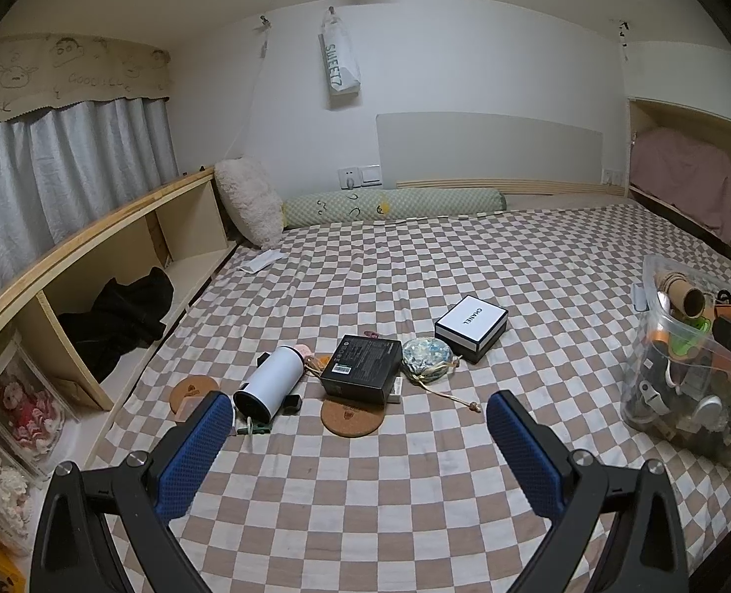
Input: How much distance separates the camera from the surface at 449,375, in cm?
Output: About 48.4 cm.
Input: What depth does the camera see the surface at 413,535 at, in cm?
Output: About 26.0 cm.
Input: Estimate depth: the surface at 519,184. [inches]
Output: About 46.7 in.
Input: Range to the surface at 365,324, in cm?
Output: About 62.0 cm.
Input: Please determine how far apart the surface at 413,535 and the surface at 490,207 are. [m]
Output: About 1.145 m.
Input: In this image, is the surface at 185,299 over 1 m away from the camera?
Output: No.
